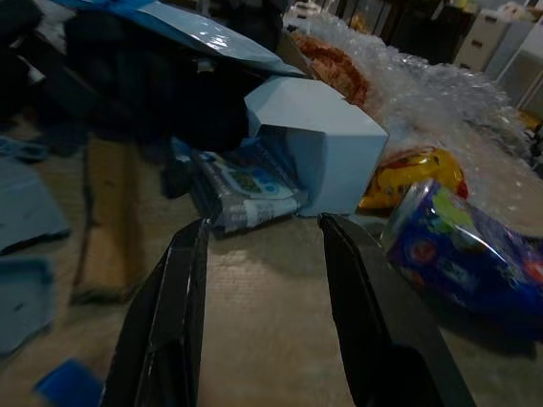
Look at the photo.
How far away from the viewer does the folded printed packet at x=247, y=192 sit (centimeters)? 25.3 cm
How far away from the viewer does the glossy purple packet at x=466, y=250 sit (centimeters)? 19.8 cm
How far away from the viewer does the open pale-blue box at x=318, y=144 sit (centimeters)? 24.0 cm
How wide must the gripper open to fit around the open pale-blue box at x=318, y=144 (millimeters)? 65 mm
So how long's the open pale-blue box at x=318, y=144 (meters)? 0.107 m
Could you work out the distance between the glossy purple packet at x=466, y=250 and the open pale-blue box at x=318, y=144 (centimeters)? 9.7 cm
